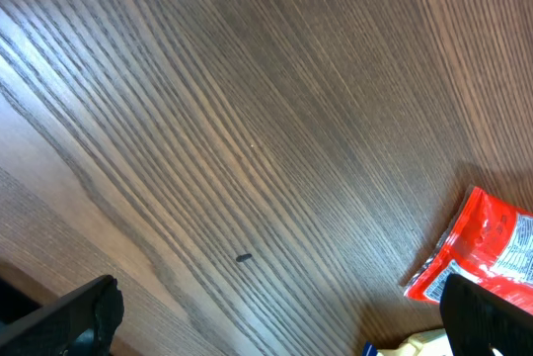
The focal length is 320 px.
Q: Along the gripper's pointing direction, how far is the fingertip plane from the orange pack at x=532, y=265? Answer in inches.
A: 4.8
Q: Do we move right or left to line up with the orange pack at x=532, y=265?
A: right
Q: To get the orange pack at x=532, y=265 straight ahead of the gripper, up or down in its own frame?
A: down
